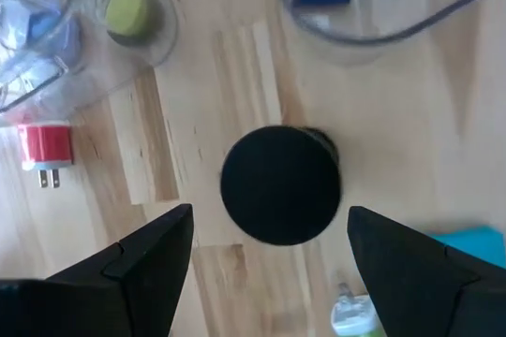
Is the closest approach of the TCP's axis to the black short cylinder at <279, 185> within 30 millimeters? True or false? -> True.
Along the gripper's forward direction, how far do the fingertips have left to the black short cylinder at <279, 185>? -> 0.7 centimeters.
